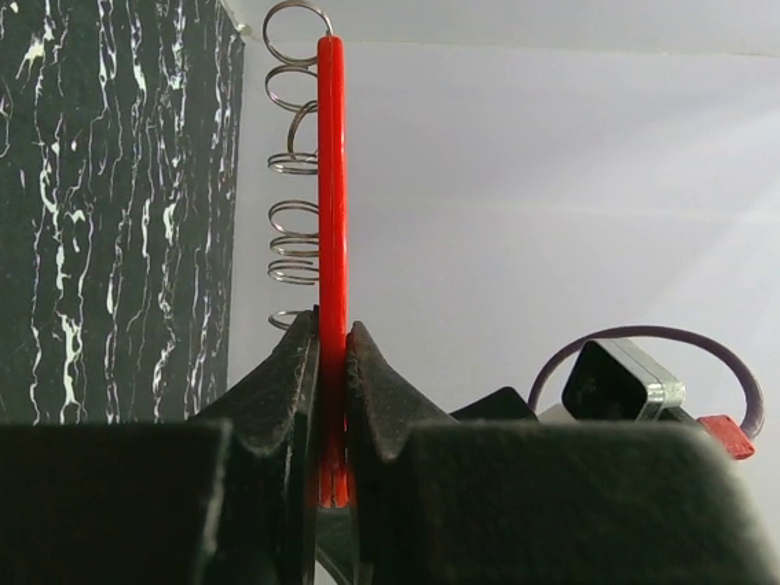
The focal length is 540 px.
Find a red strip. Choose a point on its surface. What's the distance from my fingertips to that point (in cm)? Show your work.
Where the fingertips would meet: pixel (332, 327), depth ≈ 14.9 cm
Red strip: pixel (332, 102), depth ≈ 12.1 cm
Forward = object depth - fingertip depth = 12.1 - 14.9 = -2.8 cm
Right of the fingertips ≈ 0.0 cm
Down from the fingertips ≈ -5.4 cm
Distance = √(forward² + right² + down²) = √((-2.8)² + 0.0² + (-5.4)²) = 6.1 cm
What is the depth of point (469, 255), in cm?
79.5
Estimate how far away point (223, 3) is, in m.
0.678
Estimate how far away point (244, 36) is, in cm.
79.6
